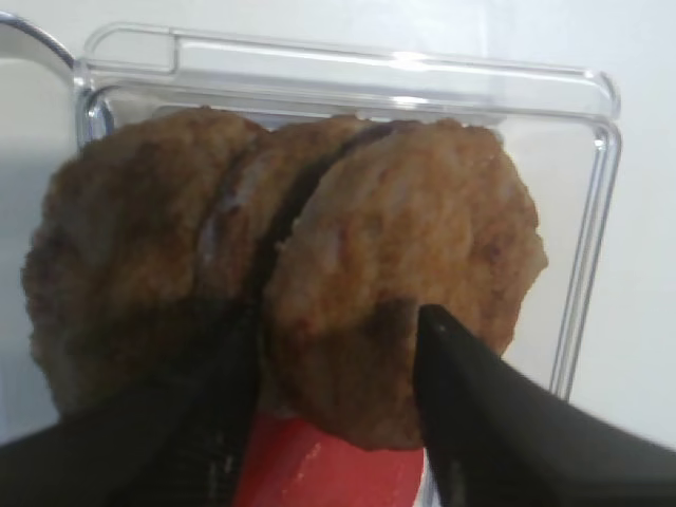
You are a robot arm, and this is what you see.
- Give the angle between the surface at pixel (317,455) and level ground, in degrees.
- Roughly 29°.
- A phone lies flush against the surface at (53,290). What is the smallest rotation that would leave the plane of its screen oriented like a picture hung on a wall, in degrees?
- Roughly 78°.
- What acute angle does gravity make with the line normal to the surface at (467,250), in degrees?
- Roughly 33°.
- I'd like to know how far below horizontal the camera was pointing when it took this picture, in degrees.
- Roughly 70°.
